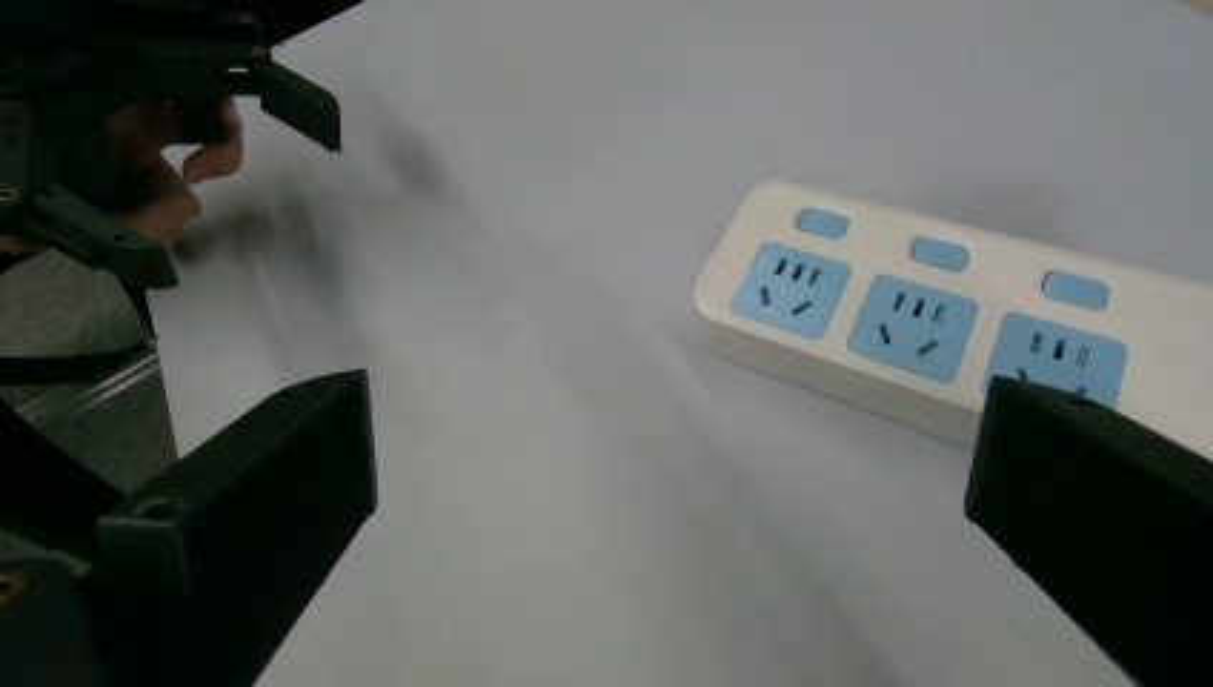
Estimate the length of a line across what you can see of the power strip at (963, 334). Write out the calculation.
Physical size ≈ 7.4 cm
Endpoints: (938, 436), (988, 233)
Apparent size = √((988 - 938)² + (436 - 233)²) = 209 px
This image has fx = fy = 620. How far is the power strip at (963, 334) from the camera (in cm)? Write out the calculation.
Depth = focal length · physical size / apparent size = 620 · 7.4 / 209 = 22.0 cm
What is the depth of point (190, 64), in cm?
25.5
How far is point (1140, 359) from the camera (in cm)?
18.6
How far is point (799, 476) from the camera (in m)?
0.22
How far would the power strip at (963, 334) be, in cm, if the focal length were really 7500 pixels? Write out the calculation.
Depth = focal length · physical size / apparent size = 7500 · 7.4 / 209 = 265.6 cm
